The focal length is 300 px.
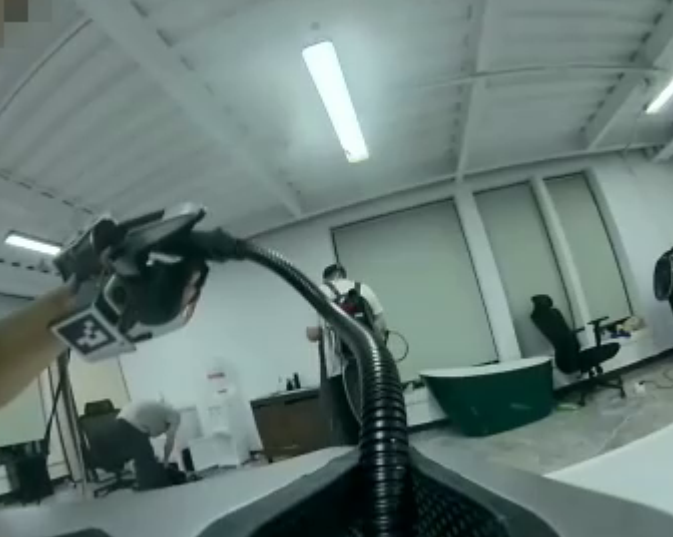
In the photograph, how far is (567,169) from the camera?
3010mm

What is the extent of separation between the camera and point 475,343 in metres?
2.99

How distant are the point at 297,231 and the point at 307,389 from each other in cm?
188.4

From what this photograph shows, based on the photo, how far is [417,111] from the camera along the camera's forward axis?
2422mm

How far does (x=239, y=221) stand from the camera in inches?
148.19

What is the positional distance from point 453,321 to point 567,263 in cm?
148.5

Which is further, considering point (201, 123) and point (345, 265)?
point (345, 265)

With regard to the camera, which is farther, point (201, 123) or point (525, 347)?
point (525, 347)

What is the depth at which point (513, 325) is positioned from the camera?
2882 millimetres

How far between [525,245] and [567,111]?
5.107ft

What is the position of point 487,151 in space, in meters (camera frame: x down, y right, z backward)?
(-1.374, 1.662, -3.064)

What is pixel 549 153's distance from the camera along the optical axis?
2937 millimetres

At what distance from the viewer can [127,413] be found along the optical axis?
2.36 meters

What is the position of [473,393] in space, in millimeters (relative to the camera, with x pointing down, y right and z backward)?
(1068, 1150, -2256)

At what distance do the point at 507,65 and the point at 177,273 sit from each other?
106.86 inches

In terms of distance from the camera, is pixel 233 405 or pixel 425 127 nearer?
pixel 425 127

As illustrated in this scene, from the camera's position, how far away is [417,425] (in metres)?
2.84
